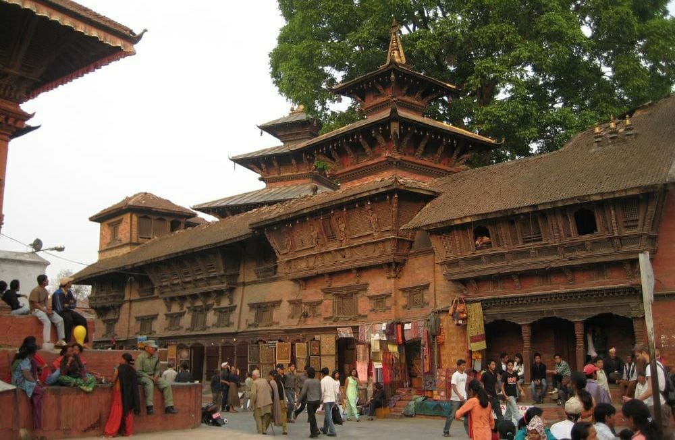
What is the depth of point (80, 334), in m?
13.74
